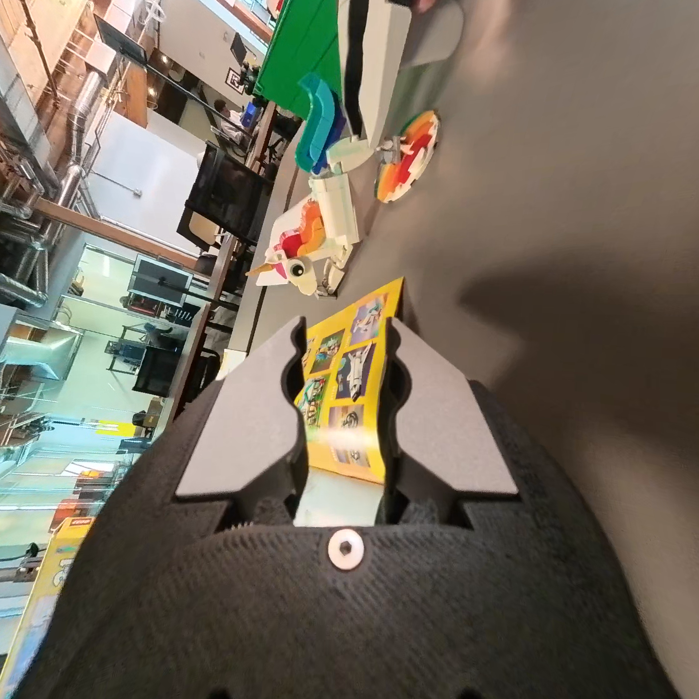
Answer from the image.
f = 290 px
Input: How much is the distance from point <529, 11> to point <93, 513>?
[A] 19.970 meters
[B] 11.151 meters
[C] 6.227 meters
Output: C
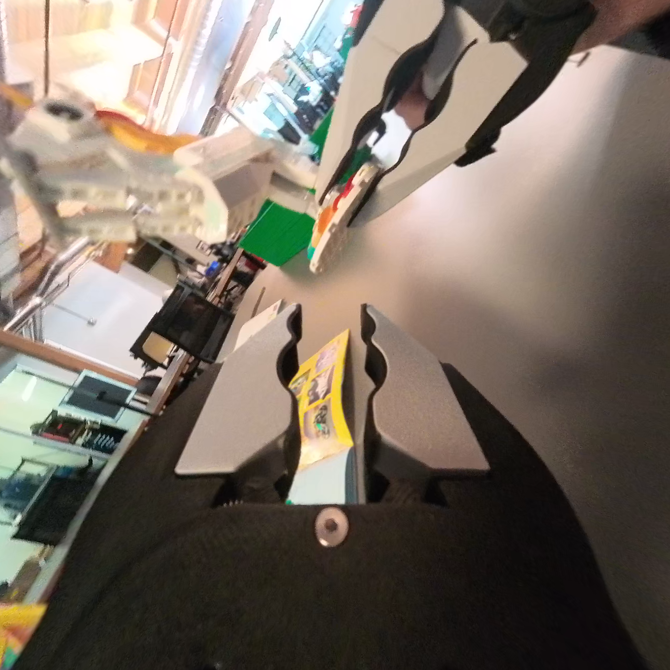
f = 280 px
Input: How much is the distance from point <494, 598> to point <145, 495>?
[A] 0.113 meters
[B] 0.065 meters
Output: B
